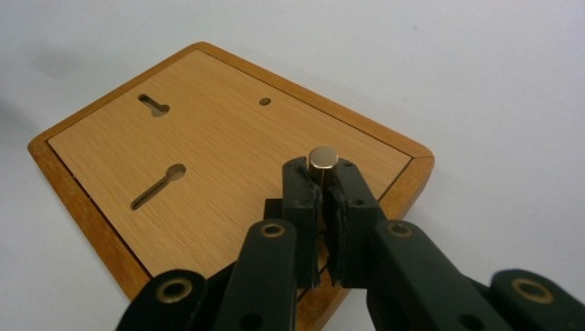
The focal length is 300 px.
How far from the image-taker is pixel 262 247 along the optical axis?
0.209ft

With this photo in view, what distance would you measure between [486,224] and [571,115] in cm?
10.6

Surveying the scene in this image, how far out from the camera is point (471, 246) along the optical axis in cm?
14.5

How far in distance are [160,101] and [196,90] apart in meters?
0.022

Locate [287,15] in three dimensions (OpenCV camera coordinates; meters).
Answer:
(-0.004, -0.128, 0.257)

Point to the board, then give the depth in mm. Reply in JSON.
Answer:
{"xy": [220, 151], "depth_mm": 148}

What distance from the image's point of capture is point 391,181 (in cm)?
13.1

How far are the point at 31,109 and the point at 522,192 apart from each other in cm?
30.8

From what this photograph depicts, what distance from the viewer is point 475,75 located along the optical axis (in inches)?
8.29

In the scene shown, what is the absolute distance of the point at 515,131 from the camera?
7.17 inches

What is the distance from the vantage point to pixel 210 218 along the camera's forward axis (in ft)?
0.374

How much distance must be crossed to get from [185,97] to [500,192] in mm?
183

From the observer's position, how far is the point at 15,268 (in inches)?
5.72

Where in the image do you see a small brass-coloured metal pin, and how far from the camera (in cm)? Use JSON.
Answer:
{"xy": [322, 159], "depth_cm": 9.3}

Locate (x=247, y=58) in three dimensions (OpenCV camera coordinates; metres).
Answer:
(-0.034, -0.081, 0.227)

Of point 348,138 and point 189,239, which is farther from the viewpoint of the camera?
point 348,138

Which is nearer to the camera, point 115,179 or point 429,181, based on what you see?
point 115,179

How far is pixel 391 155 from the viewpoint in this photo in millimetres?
145

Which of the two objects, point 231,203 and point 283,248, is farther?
point 231,203
